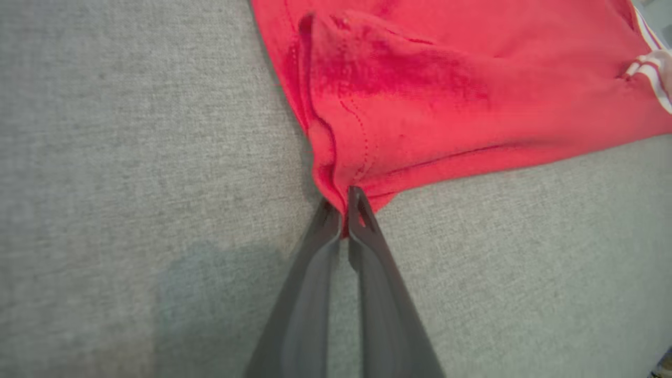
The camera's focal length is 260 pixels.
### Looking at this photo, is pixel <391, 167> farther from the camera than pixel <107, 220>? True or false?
true

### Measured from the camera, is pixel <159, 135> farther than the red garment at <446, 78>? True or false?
false

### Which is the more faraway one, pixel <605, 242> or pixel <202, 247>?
pixel <605, 242>

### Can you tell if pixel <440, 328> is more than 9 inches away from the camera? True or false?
false

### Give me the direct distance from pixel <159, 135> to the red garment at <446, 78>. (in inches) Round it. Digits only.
5

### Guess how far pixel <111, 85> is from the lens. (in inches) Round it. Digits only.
3

